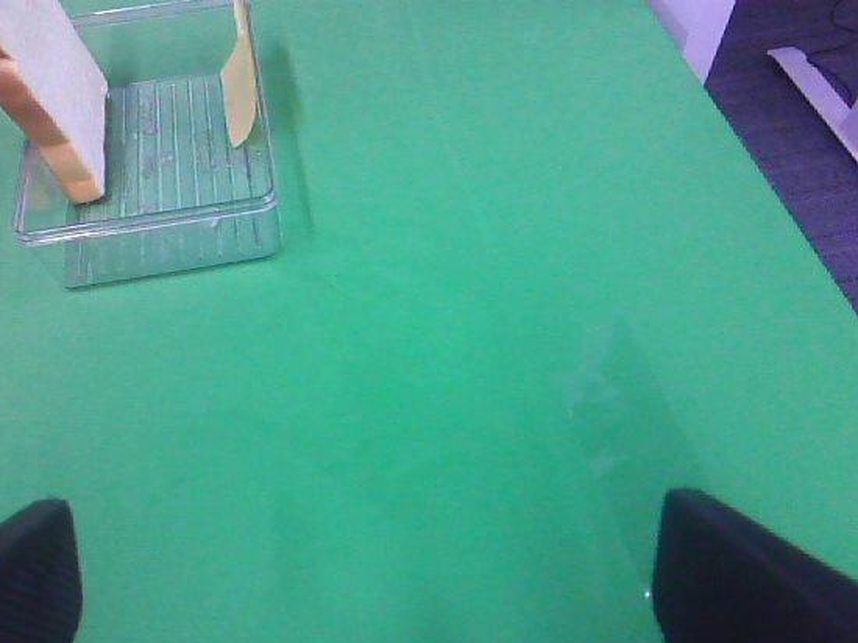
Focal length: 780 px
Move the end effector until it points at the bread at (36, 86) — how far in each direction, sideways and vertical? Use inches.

left 6.3 inches and up 2.1 inches

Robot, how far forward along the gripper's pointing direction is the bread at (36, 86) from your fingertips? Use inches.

12.7 inches

